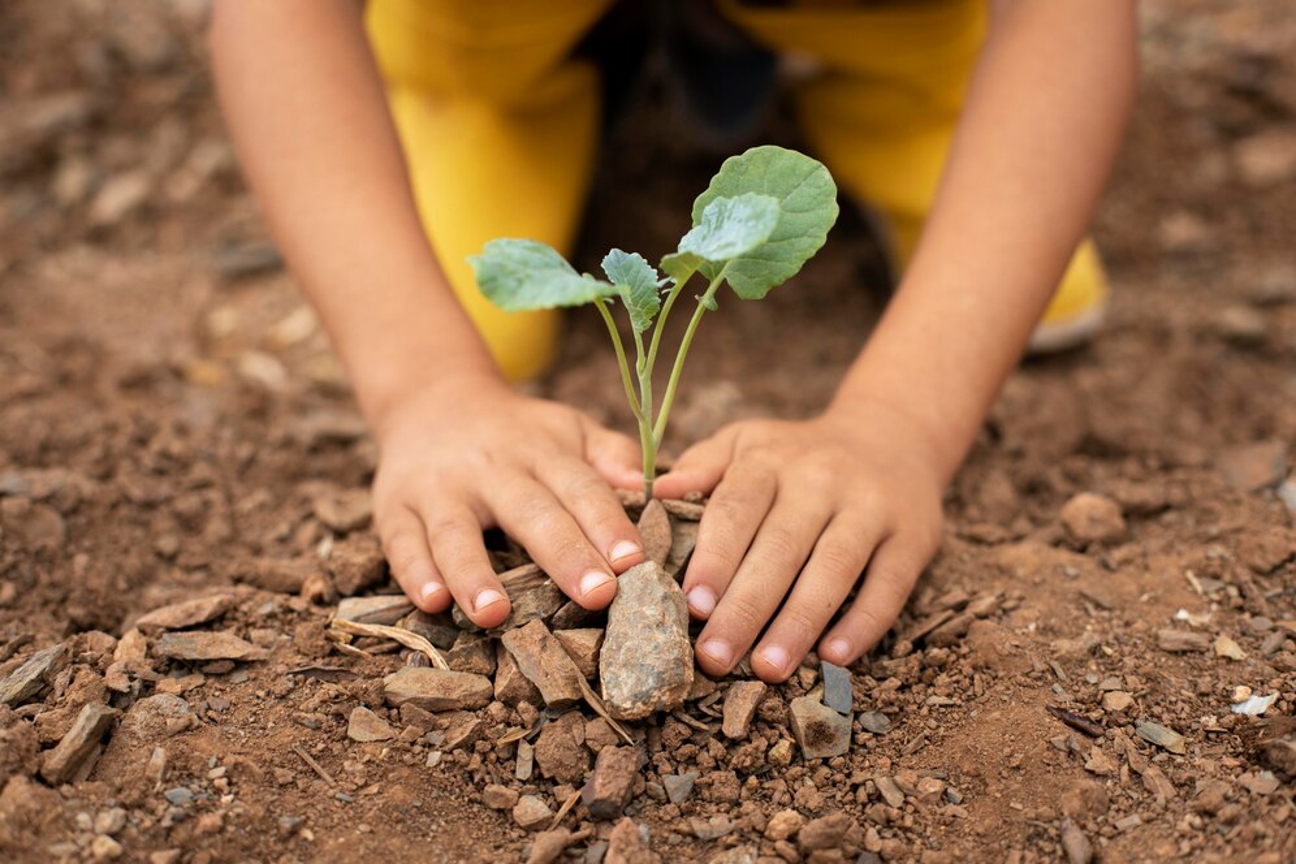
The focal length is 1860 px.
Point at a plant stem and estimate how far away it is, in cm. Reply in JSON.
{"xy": [681, 359], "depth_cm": 73.6}
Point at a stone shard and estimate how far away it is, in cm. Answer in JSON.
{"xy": [646, 646], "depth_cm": 74.3}
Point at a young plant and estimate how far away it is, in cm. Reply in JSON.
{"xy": [716, 249], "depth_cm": 69.2}
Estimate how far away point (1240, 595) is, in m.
0.84
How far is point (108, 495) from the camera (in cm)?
93.9
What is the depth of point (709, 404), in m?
1.06
